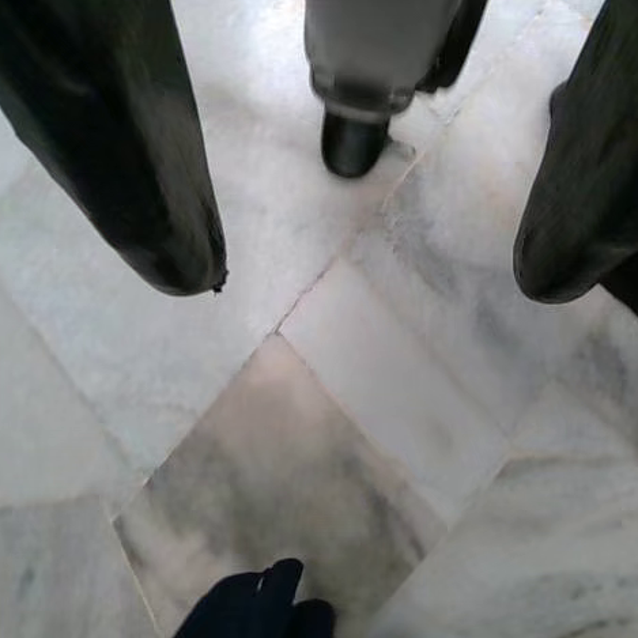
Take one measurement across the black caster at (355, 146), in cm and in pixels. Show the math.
Physical size ≈ 6.5 cm
Edge pixels: (322, 143), (383, 150)
Apparent size = √((383 - 322)² + (150 - 143)²) = 61 px
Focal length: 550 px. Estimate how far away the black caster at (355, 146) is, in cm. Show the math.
Depth = focal length · physical size / apparent size = 550 · 6.5 / 61 = 58.6 cm
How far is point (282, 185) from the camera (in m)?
0.607
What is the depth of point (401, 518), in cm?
63.2
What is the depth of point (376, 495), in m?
0.629
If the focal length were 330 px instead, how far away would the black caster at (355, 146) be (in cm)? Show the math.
Depth = focal length · physical size / apparent size = 330 · 6.5 / 61 = 35.2 cm
